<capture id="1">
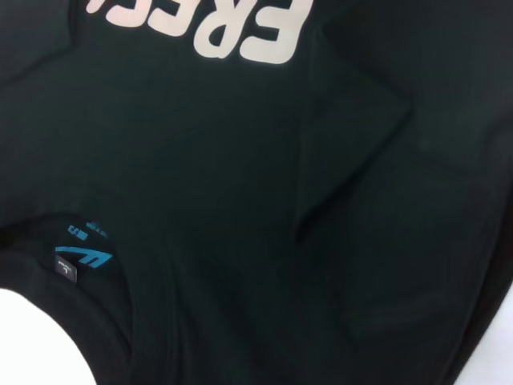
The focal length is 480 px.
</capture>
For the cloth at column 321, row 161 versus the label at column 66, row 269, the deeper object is the label.
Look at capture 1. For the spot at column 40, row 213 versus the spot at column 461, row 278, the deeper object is the spot at column 40, row 213.
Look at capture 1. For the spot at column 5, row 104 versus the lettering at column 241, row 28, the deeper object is the spot at column 5, row 104.
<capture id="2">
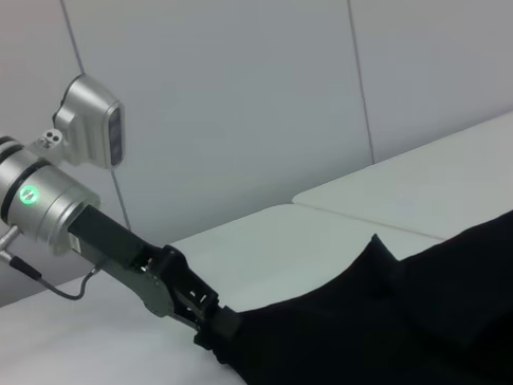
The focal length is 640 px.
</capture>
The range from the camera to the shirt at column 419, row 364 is 44.0 cm.
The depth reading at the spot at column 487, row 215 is 68.1 cm.
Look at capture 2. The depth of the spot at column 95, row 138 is 55.2 cm.
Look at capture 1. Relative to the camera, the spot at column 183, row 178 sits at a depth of 28.6 cm.
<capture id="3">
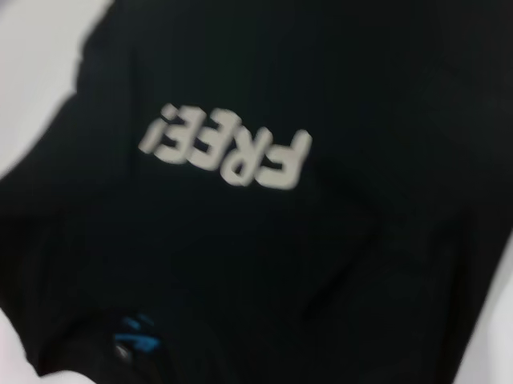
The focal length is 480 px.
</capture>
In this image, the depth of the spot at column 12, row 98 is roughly 63.9 cm.
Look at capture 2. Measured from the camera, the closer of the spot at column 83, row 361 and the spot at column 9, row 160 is the spot at column 9, row 160.
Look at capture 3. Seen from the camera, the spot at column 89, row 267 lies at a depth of 43.4 cm.
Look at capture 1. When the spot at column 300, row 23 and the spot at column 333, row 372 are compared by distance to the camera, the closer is the spot at column 333, row 372.
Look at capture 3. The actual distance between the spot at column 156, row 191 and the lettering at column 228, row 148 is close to 7.9 cm.
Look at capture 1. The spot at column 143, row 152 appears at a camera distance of 30.4 cm.
